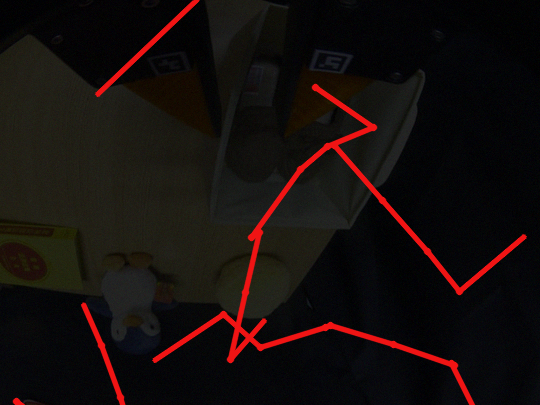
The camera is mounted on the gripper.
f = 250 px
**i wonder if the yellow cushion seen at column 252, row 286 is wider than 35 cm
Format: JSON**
{"estimate": false}

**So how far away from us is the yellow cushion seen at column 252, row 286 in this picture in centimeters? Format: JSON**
{"estimate_cm": 47.7}

